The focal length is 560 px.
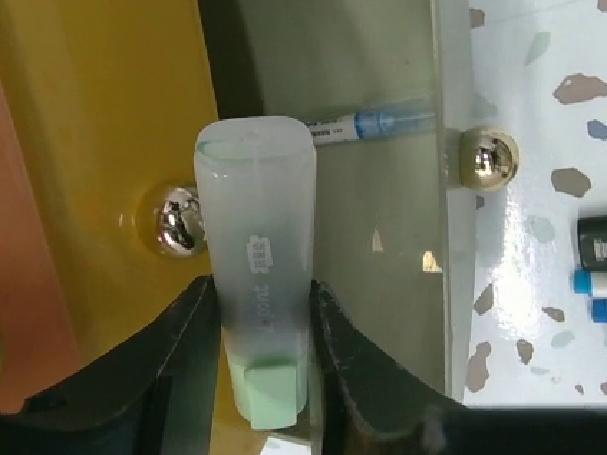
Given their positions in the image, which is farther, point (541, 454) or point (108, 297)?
point (108, 297)

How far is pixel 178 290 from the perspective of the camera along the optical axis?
166 millimetres

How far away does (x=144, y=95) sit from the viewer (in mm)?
153

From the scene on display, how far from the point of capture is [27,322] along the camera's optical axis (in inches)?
4.72

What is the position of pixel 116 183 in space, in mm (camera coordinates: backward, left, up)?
(-144, 49, 12)

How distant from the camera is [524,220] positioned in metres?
0.25

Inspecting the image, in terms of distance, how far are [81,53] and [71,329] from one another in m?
0.07

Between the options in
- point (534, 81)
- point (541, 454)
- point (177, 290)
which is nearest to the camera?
point (541, 454)

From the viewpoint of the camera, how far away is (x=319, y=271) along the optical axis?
275 millimetres

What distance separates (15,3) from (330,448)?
11.0 centimetres

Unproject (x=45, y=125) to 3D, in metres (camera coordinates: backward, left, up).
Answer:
(-0.124, 0.058, 0.023)

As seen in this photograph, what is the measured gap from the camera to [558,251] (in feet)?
0.83

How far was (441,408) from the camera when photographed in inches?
2.86

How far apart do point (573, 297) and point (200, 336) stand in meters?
0.20

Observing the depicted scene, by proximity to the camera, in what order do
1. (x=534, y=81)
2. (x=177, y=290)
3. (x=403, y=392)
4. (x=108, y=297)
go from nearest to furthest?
(x=403, y=392)
(x=108, y=297)
(x=177, y=290)
(x=534, y=81)

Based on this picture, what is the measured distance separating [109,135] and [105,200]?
0.02 meters

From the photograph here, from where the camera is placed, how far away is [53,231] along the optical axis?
0.413 feet

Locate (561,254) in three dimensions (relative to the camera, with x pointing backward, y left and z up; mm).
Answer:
(-252, -115, -12)

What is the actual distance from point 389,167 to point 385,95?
3.1 cm

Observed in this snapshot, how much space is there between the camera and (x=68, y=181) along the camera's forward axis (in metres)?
0.13

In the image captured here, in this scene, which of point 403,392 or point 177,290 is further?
point 177,290

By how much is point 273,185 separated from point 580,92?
0.564 feet

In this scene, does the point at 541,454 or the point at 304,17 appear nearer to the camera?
the point at 541,454
